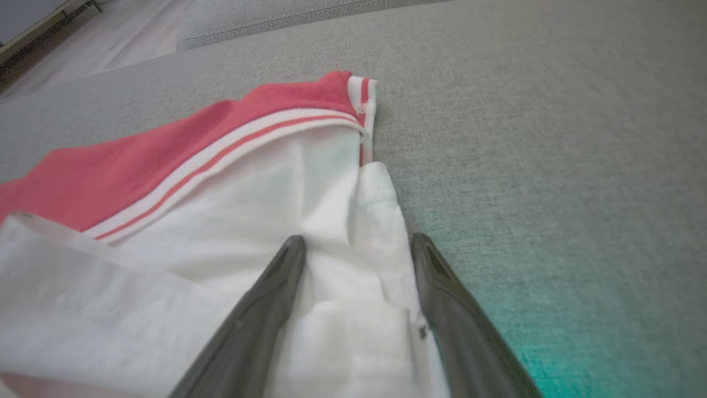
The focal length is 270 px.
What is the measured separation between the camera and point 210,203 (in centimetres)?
10.2

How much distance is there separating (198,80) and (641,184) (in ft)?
0.805

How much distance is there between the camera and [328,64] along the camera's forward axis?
0.169m

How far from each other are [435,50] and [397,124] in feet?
0.239

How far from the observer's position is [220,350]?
6.3cm

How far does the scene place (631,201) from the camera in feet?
0.303

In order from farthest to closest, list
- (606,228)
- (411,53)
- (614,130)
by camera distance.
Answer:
(411,53), (614,130), (606,228)

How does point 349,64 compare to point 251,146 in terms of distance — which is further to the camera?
point 349,64

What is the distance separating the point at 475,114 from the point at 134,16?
2.522 meters

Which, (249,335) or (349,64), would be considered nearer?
(249,335)

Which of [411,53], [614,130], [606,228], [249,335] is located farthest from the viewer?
[411,53]

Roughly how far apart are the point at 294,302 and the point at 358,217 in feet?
0.121

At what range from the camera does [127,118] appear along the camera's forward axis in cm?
17.2

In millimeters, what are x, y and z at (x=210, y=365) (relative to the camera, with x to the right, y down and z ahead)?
(-32, 32, 60)

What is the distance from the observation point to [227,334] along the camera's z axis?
6.7 cm

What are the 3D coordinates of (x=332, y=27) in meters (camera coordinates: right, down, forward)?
(-0.017, -0.152, 0.211)

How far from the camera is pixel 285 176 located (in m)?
0.105

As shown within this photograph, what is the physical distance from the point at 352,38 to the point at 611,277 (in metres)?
0.200

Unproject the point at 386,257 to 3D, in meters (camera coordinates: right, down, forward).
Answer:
(0.011, 0.012, 0.094)

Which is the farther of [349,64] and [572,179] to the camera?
[349,64]

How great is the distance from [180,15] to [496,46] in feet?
6.705

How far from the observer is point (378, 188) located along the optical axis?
10.5 centimetres

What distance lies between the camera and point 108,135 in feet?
0.537
